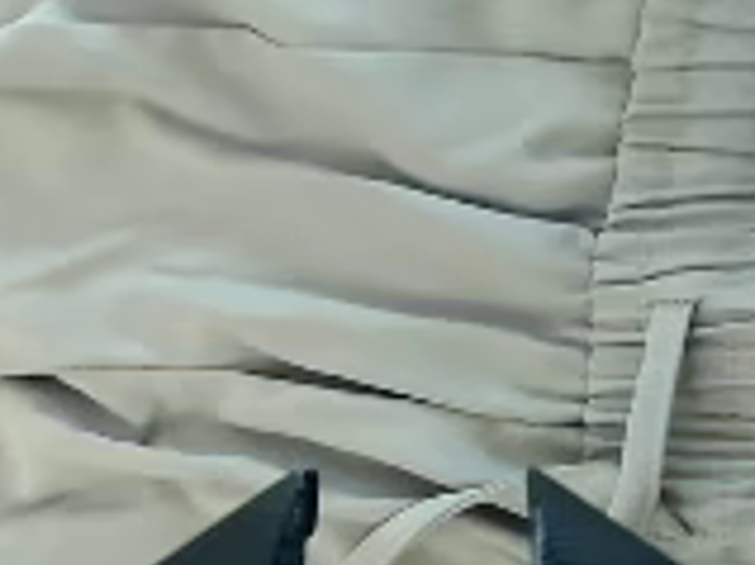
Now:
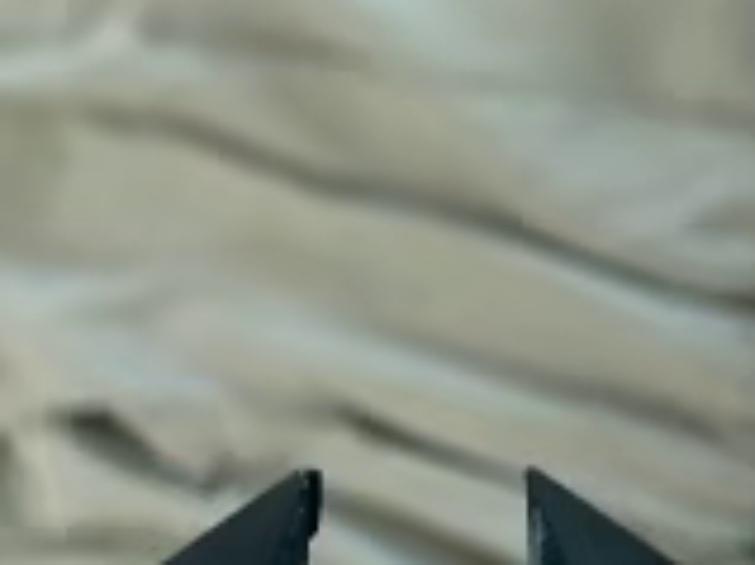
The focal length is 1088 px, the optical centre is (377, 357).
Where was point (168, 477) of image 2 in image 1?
[112, 429]
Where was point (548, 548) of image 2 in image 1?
on the gripper
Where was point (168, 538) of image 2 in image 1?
[117, 482]
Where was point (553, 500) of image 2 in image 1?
on the gripper
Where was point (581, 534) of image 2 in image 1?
on the gripper
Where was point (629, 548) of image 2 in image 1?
on the gripper
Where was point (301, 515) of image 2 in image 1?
on the gripper
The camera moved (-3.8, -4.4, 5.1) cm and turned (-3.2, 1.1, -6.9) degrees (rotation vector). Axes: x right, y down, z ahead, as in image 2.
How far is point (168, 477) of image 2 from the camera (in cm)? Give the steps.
Same point in image 1: (112, 429)
Lens distortion: small
Without the rotation = (112, 429) rotated by (3.2, -1.1, 6.9) degrees = (87, 335)
Shift in y = 335 - 477 = -142 px
Pixels from centre = 335 - 357 = -22 px
Depth = (focal length × move down - pixels from centre × move ahead) / shift = (1088 × (-4.4) - (-22) × 5.1) / (-142) = (-4787.2 - (-112.2)) / (-142) = -4675 / (-142) = 32.9 cm
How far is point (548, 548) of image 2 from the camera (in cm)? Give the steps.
Same point in image 1: it moves with the camera, so can't triangulate
Estimated depth ≈ 14.2 cm
